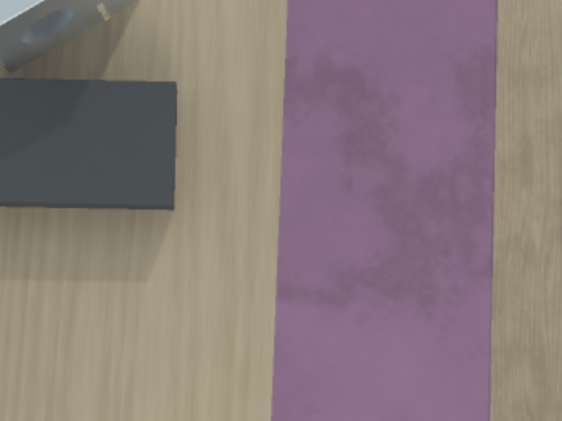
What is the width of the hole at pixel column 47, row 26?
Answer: about 36 millimeters
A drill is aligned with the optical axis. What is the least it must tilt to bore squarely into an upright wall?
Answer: about 83 deg
